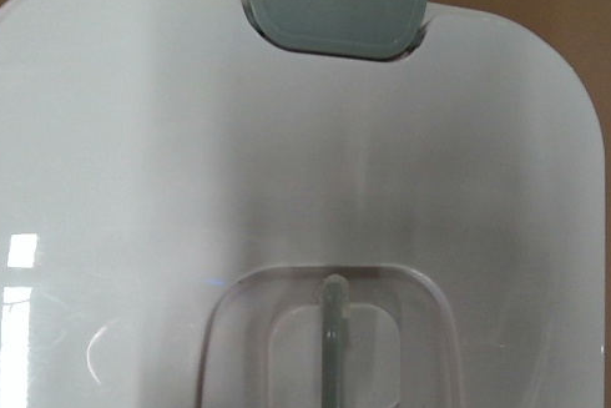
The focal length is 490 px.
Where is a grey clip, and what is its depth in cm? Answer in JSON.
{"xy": [332, 14], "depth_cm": 17.6}
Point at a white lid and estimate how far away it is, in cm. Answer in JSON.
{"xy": [111, 212], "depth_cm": 17.3}
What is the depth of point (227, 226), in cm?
18.6
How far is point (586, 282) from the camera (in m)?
0.196
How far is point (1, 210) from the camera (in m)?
0.157
